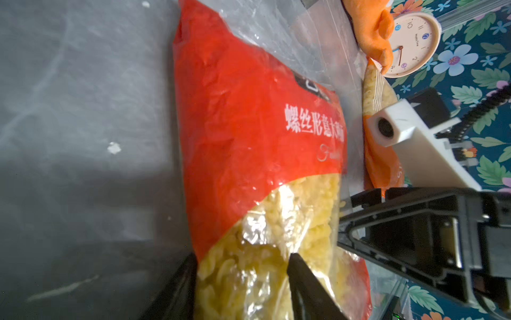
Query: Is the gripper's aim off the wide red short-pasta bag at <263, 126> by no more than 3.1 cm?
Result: Nope.
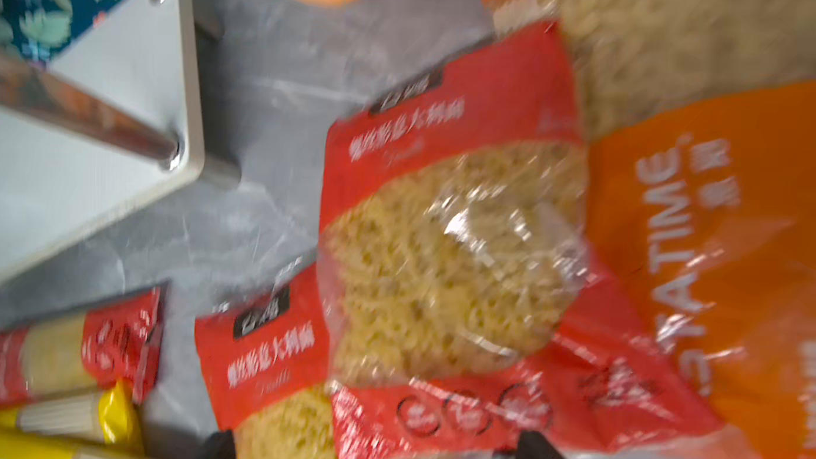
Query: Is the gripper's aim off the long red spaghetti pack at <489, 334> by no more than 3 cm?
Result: Nope.
